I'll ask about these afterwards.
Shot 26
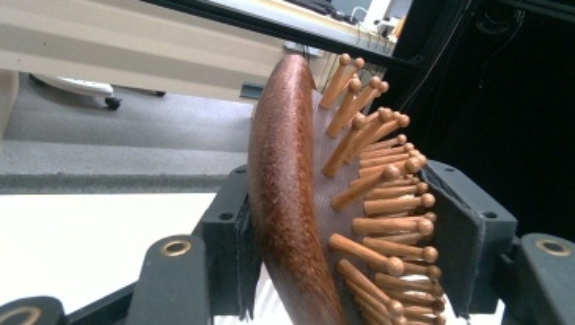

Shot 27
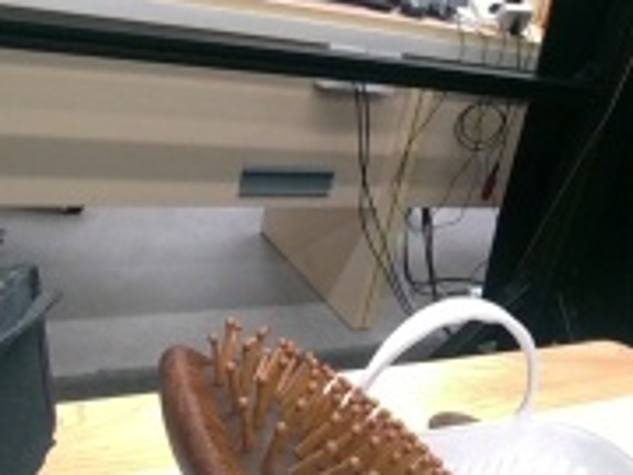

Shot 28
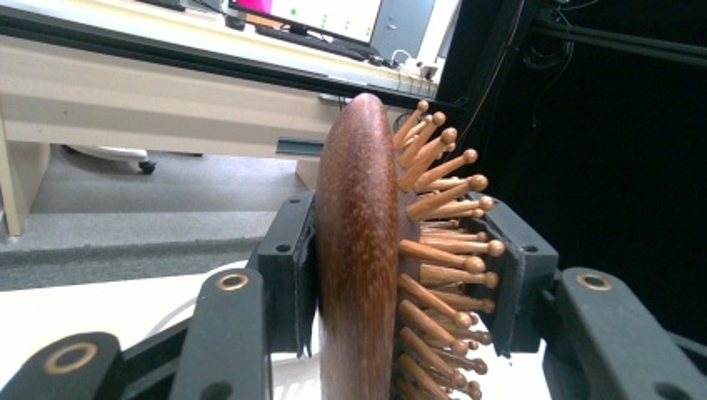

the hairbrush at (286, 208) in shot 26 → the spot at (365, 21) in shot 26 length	170.9 cm
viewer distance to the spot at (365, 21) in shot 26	159.8 cm
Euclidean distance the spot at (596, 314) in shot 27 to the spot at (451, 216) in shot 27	56.6 cm
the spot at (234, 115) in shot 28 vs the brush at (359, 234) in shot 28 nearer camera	the brush at (359, 234) in shot 28
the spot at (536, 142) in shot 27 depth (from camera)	146.2 cm
